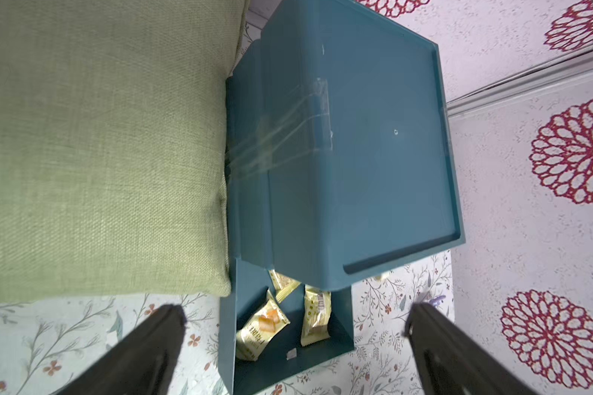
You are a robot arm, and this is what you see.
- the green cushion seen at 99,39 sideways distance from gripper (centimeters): left 15
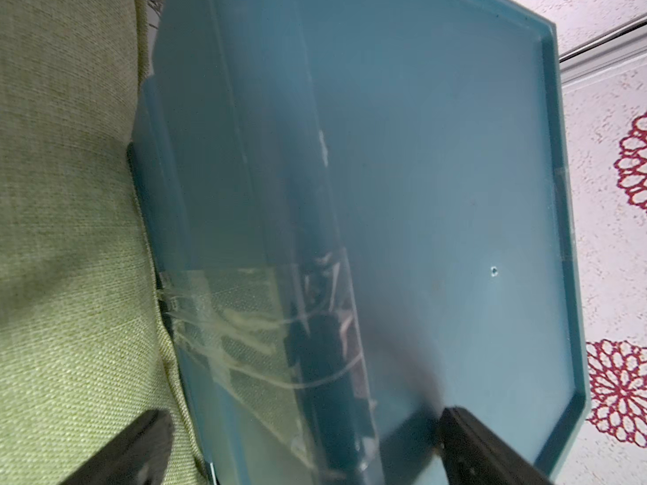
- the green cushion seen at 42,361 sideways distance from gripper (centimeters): left 11
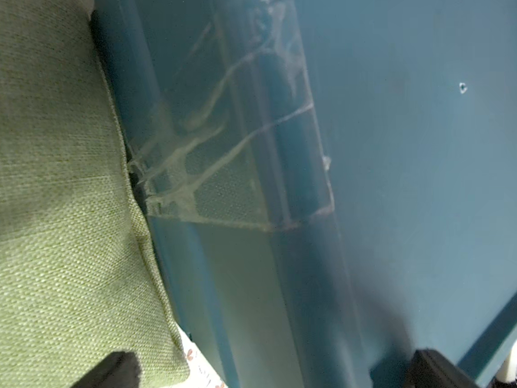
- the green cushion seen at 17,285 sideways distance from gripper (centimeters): left 11
